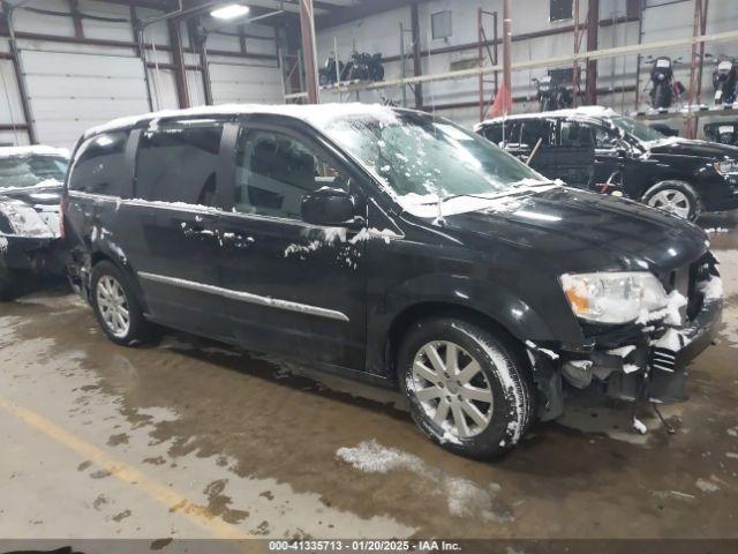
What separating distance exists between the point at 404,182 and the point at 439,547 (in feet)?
5.33

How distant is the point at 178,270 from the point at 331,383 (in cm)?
122

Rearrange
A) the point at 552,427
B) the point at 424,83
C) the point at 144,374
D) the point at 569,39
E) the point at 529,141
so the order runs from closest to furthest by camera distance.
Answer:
the point at 552,427, the point at 144,374, the point at 529,141, the point at 569,39, the point at 424,83

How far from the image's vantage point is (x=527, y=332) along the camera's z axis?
2.19 m

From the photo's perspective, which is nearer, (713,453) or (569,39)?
(713,453)

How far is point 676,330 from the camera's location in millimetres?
2252

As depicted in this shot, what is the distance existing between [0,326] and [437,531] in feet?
15.4

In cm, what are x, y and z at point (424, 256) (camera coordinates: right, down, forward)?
(25, -9, 241)

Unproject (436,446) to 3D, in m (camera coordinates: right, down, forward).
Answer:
(0.33, 0.83, 2.65)

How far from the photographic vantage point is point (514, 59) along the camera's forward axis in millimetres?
14633

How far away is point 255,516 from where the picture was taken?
2232 mm

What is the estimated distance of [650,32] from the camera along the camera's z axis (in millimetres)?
12188

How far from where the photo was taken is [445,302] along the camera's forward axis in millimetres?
2426

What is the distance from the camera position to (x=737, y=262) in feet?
18.4

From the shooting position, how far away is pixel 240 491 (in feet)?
7.88

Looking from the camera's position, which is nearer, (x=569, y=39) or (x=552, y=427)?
(x=552, y=427)

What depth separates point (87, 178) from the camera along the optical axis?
4.09 meters

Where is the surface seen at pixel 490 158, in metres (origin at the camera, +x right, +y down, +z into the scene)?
(0.74, -0.72, 3.30)

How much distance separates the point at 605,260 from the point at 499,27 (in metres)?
14.6

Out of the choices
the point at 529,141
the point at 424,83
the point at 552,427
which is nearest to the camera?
the point at 552,427

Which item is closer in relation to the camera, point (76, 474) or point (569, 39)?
point (76, 474)

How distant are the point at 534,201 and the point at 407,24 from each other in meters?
15.1

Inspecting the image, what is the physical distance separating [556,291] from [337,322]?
43.7 inches
